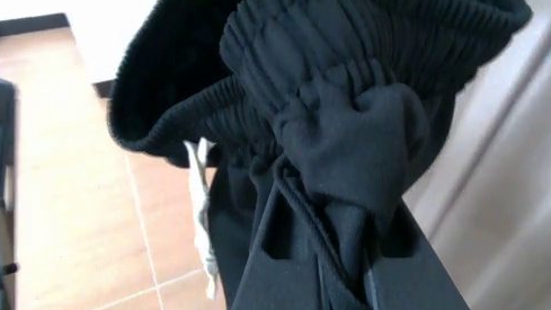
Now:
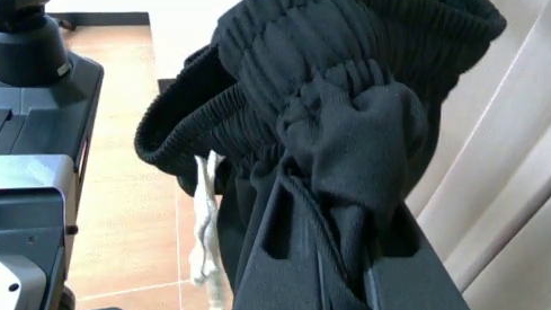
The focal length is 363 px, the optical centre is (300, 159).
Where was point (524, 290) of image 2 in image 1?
[484, 228]
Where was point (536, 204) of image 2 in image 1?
[483, 147]
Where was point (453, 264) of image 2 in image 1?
[418, 216]
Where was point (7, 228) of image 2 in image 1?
out of view
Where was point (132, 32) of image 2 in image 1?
[52, 36]
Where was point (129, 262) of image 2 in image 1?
[98, 278]
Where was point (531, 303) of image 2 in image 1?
[492, 239]
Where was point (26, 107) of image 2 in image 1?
out of view
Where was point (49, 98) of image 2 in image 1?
out of view
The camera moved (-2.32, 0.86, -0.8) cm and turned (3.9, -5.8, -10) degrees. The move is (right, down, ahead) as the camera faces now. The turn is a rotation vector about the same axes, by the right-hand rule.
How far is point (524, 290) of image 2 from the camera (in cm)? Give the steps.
Match in image 1: (484, 228)
Lens distortion: small
Without the rotation = (484, 228) rotated by (-3.9, 5.8, 10) degrees = (518, 296)
Disparity in x = 518 - 524 = -6 px, too small to triangulate
Estimated depth ≈ 82.5 cm
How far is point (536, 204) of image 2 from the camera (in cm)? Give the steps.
Match in image 1: (483, 147)
Lens distortion: small
Without the rotation = (483, 147) rotated by (-3.9, 5.8, 10) degrees = (529, 209)
Disparity in x = 529 - 536 = -7 px, too small to triangulate
Estimated depth ≈ 73.7 cm
